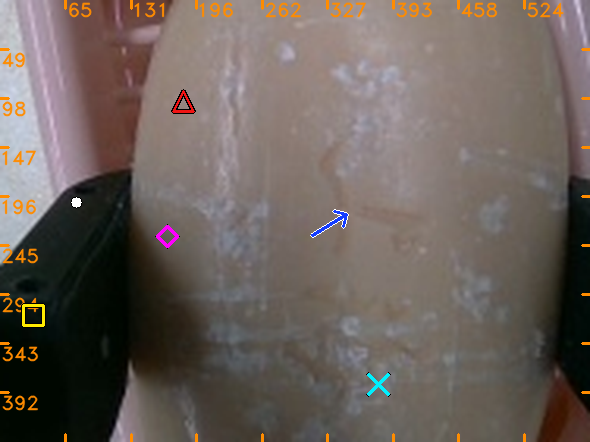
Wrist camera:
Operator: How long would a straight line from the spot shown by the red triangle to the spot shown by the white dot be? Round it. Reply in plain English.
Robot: From the spot shown by the red triangle to the spot shown by the white dot it is 2cm.
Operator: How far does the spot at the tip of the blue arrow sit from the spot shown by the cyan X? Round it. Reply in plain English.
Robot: A string stretched from the spot shown by the cyan X to the spot at the tip of the blue arrow would measure 2cm.
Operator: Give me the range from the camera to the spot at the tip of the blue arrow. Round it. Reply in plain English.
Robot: The camera is separated from the spot at the tip of the blue arrow by 7cm.
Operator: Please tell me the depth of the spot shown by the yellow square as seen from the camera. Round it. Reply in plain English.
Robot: From the viewpoint of this photo, the spot shown by the yellow square is 6cm away.
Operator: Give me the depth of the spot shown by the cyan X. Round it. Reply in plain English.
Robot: The photo places the spot shown by the cyan X at a depth of 7cm.
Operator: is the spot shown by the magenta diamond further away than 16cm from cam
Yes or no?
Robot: no
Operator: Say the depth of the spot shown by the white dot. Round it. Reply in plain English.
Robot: The distance from the camera to the spot shown by the white dot comes out to 8cm.
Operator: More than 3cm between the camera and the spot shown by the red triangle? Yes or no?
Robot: yes
